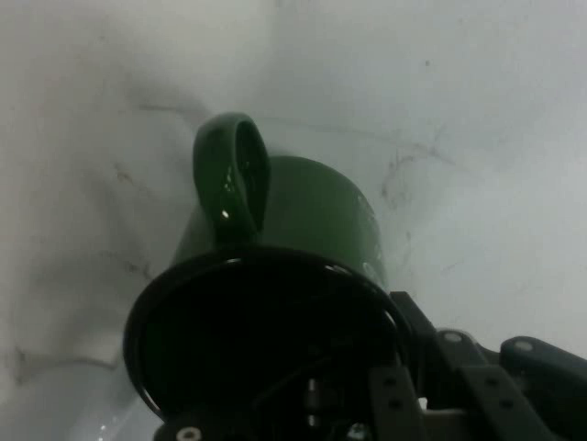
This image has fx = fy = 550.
**Question:** Find a black linkage. Give the pixel, then the depth in centimetres.
**Answer:** <440, 387>, 12.8 centimeters

